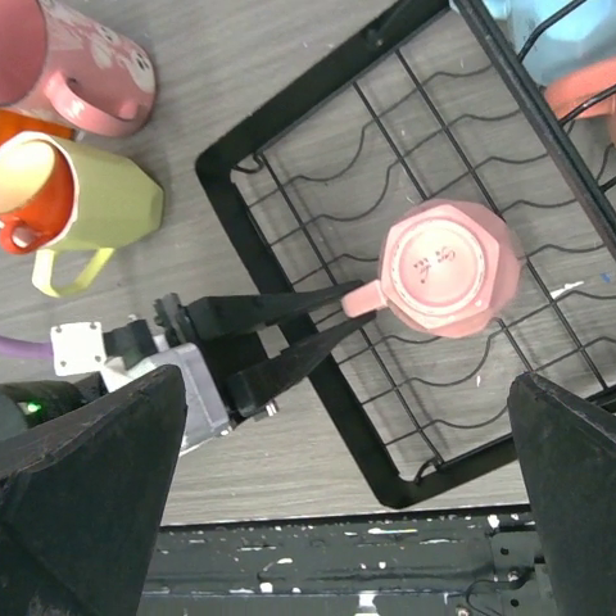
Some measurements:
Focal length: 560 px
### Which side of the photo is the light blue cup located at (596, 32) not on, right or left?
left

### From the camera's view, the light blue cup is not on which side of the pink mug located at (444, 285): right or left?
left

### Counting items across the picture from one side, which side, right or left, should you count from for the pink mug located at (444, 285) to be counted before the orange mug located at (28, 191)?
right

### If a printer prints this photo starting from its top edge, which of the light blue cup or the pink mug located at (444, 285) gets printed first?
the light blue cup

